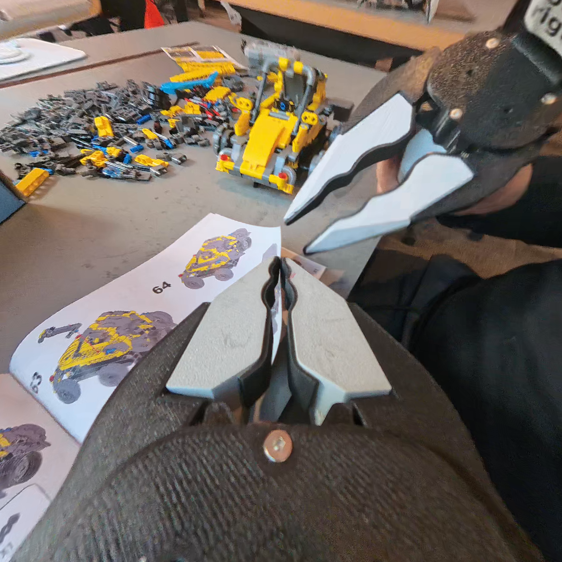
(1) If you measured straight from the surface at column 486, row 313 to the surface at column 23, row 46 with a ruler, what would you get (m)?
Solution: 0.847 m
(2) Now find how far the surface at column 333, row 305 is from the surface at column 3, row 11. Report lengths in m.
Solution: 0.551 m
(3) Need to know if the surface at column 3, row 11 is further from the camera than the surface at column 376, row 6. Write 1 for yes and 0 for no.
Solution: 0
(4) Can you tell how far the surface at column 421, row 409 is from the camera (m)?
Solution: 0.060 m
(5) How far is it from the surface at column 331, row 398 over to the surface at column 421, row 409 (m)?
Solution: 0.023 m
